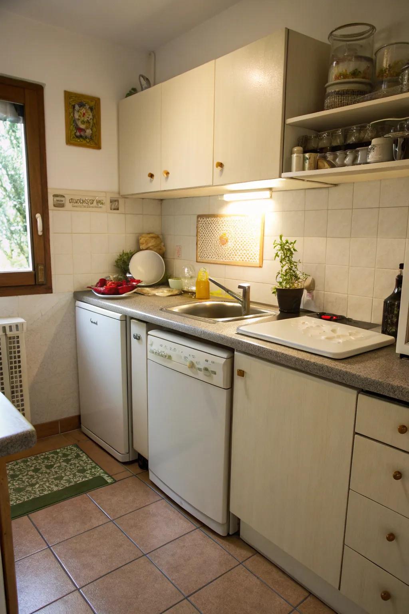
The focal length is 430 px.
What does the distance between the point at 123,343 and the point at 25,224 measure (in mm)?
999

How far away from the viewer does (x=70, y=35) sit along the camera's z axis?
2629mm

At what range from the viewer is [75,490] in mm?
2227

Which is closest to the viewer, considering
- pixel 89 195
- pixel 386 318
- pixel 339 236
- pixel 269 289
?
pixel 386 318

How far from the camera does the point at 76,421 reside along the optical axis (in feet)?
9.68

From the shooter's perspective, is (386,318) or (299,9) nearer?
(386,318)

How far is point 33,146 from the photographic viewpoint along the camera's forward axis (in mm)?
2590

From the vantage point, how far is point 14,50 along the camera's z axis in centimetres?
244

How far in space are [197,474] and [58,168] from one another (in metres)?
1.98

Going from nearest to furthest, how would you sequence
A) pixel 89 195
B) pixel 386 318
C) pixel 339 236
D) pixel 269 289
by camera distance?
1. pixel 386 318
2. pixel 339 236
3. pixel 269 289
4. pixel 89 195

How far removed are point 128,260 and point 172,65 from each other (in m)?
1.31

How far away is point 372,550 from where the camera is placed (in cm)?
133

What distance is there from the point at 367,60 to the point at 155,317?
1392mm

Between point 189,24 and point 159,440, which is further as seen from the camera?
point 189,24

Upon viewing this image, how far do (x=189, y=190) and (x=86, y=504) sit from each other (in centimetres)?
173

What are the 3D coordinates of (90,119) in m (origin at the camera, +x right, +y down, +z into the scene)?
(-0.73, -1.20, 2.78)

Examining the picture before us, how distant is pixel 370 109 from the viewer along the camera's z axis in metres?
1.60

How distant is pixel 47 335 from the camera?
277 cm

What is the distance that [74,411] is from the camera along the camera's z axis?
9.71 ft

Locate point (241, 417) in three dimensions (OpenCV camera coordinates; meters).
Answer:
(0.15, 0.44, 1.72)

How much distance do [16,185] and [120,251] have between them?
77cm

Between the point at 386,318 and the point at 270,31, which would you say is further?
the point at 270,31

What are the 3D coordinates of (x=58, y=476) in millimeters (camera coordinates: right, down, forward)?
(-792, 920, 2355)
